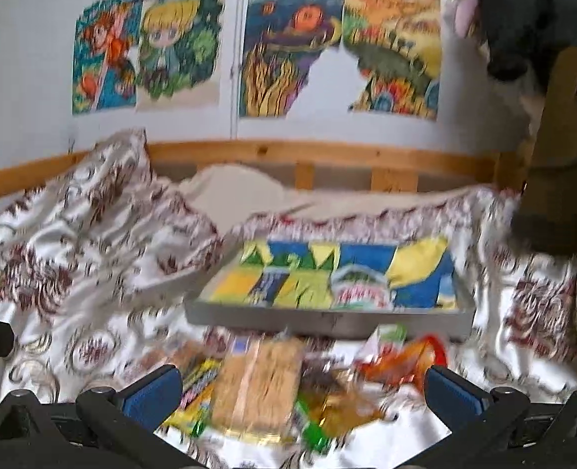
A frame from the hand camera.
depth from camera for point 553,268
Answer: ~0.494 meters
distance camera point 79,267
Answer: ~0.554 meters
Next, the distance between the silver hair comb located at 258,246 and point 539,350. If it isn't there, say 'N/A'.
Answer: N/A
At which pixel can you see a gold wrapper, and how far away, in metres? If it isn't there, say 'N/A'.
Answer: 339,401, 0.324 meters
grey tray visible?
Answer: Yes
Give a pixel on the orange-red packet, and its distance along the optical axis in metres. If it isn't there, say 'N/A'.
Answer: 404,358, 0.327 meters
